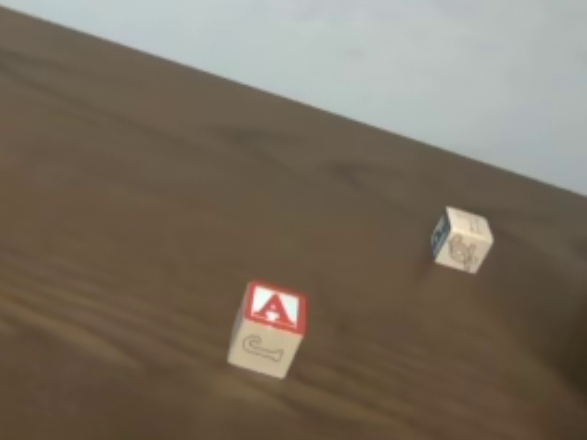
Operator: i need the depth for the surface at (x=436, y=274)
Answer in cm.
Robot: 46.3cm.
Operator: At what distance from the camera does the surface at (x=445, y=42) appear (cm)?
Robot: 61.5cm.
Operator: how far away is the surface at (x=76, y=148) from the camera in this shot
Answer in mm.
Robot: 449mm.
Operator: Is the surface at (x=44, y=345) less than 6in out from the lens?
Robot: No.
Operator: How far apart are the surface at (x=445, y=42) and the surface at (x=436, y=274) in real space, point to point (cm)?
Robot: 24.7cm.
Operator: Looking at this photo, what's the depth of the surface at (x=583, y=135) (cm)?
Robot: 65.0cm.
